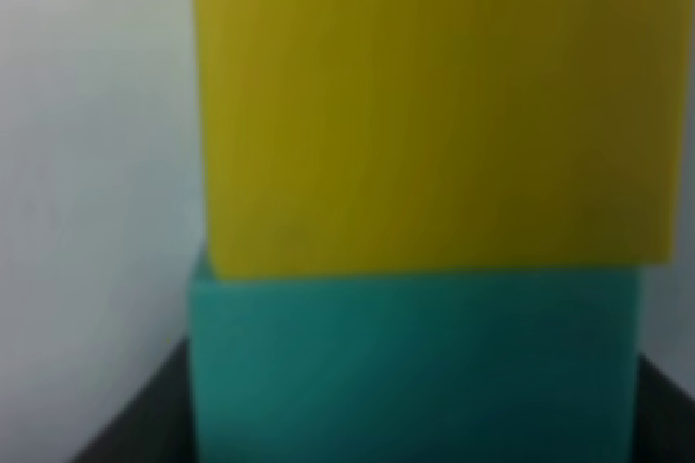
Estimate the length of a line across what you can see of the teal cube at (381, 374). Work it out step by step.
Actual size ≈ 4.4 cm
Edge pixels: (190, 373), (634, 376)
Size in pixels = √((634 − 190)² + (376 − 373)²) = 444 px
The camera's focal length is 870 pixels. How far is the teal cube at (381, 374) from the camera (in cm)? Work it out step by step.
Distance from the camera = focal length × actual size ÷ size in pixels = 870 × 4.4 ÷ 444 = 8.6 cm
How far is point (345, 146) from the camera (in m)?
0.082
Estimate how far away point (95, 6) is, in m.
0.107
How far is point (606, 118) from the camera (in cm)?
8.1
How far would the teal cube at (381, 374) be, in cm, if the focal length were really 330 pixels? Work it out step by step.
Distance from the camera = focal length × actual size ÷ size in pixels = 330 × 4.4 ÷ 444 = 3.3 cm
